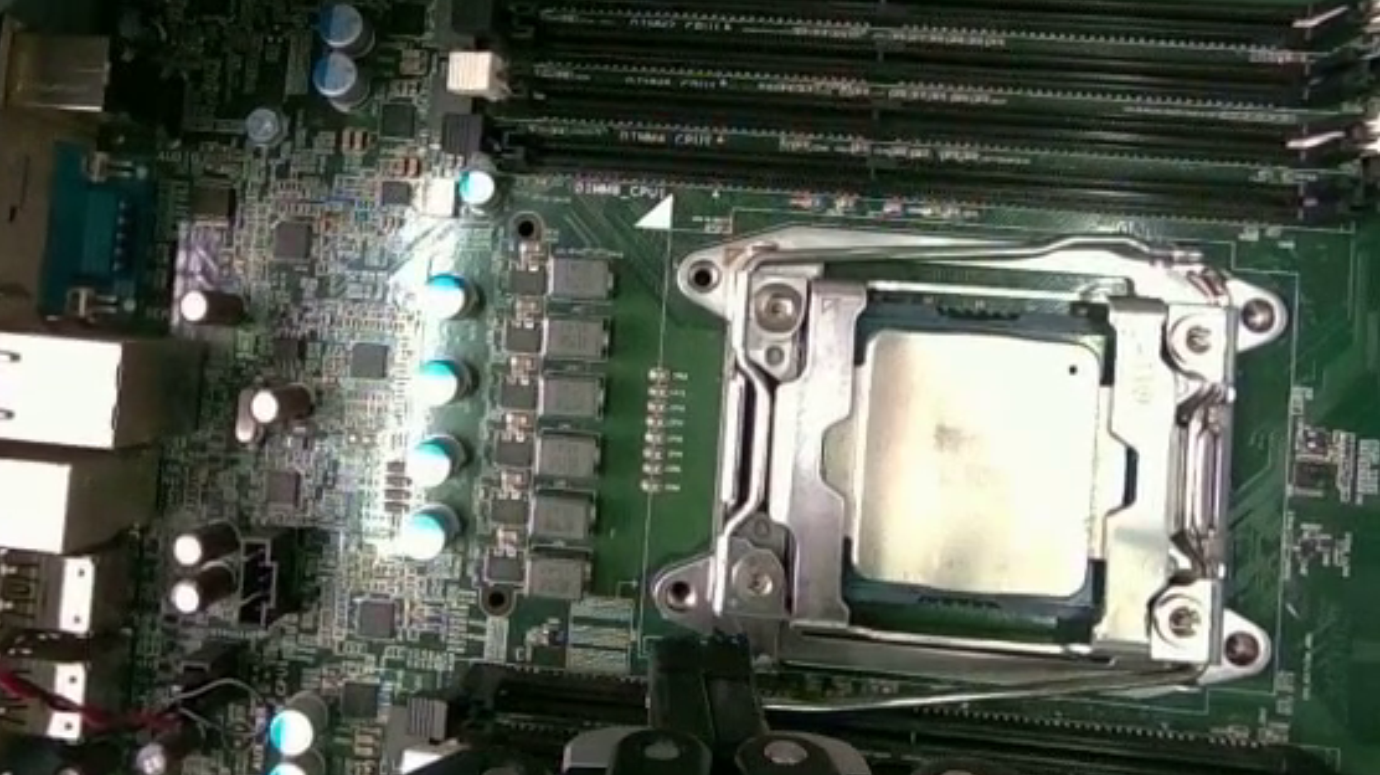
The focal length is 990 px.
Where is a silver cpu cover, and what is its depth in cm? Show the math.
Position in the image: (971, 488)
Opposite edges: (723, 443), (1226, 469)
Size in the image = sqrt((1226 - 723)^2 + (469 - 443)^2) = 504 px
Physical size: about 8.2 cm
Distance from the camera = focal length * physical size / size in the image = 990 * 8.2 / 504 = 16.1 cm
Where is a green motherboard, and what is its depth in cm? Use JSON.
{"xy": [321, 214], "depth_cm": 18.0}
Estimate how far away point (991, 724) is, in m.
0.165
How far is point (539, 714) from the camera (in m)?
0.168
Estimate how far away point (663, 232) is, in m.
0.175
